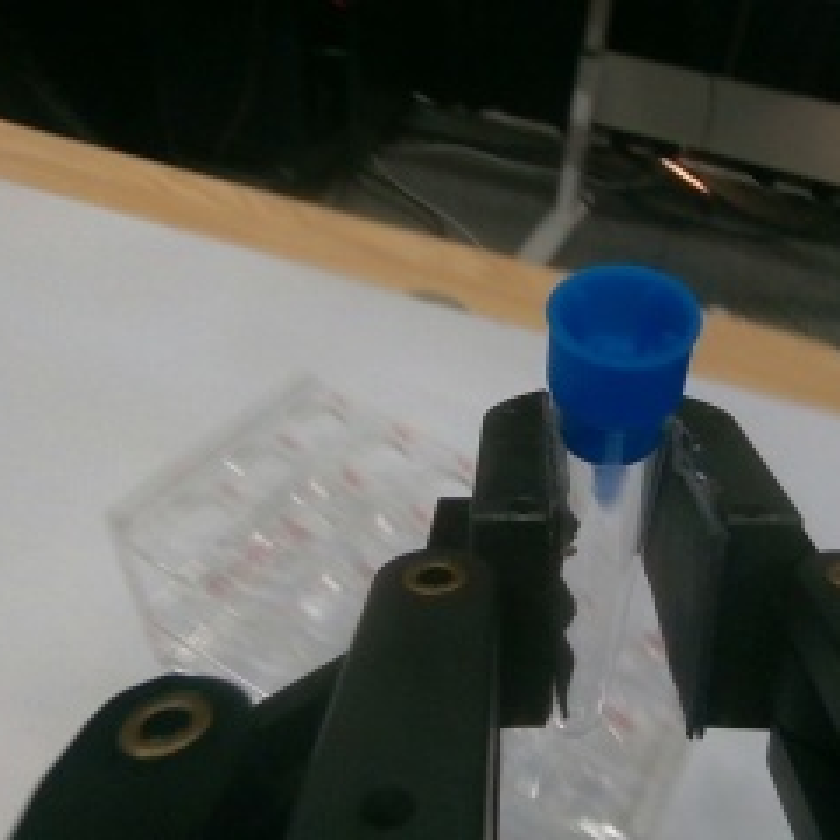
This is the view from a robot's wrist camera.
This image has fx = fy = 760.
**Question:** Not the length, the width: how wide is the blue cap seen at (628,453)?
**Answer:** 1.3 cm.

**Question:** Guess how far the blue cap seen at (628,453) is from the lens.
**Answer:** 7.7 cm.

